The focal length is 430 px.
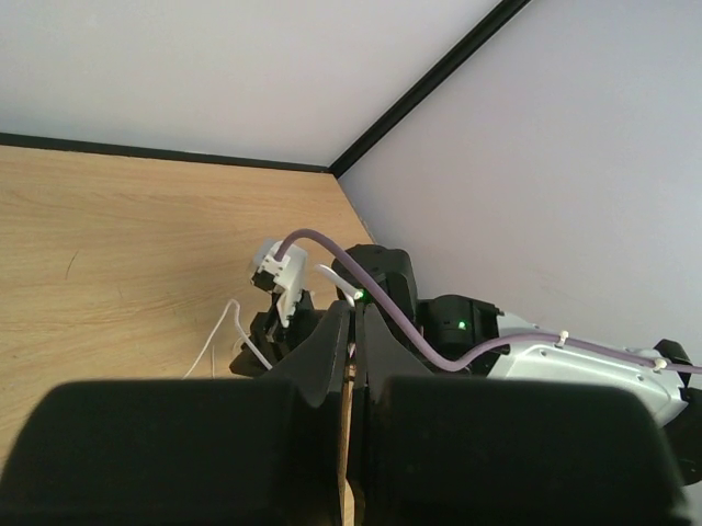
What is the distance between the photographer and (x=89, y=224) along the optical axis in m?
0.526

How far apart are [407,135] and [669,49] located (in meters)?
0.490

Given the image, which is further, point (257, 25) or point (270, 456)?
point (257, 25)

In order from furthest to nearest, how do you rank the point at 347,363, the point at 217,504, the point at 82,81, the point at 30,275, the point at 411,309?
the point at 82,81 → the point at 30,275 → the point at 411,309 → the point at 347,363 → the point at 217,504

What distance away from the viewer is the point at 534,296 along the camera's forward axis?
2.884 ft

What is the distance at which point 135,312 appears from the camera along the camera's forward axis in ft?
1.665

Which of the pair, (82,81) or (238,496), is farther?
(82,81)

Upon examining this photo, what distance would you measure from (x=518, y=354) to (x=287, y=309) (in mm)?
218

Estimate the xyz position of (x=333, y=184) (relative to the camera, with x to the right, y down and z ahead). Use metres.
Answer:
(-0.041, -0.188, 1.014)

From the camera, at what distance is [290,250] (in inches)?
16.04

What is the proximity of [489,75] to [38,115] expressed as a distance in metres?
0.774

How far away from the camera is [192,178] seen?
69.7 cm

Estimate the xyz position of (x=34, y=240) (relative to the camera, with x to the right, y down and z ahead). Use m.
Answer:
(-0.351, -0.026, 0.470)

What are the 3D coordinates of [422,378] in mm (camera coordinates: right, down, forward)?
(6, 9, 35)

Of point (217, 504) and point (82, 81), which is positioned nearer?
point (217, 504)

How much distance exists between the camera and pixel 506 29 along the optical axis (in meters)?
0.833

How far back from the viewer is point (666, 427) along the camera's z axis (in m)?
0.392

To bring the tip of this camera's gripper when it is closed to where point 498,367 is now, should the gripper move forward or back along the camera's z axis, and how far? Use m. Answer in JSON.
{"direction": "forward", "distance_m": 0.232}

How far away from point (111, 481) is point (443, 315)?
0.397 metres

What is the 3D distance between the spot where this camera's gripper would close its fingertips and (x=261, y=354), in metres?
0.304

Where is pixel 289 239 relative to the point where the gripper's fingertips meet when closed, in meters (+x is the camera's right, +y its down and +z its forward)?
(-0.050, -0.040, 0.238)

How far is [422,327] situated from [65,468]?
1.310 feet

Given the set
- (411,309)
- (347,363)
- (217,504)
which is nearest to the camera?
(217,504)

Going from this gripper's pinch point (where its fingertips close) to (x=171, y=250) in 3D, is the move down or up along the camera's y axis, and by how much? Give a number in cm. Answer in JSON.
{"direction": "up", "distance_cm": 3.7}

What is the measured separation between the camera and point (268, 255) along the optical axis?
394 mm

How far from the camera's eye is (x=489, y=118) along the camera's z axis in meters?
0.876

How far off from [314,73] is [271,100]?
3.41 inches
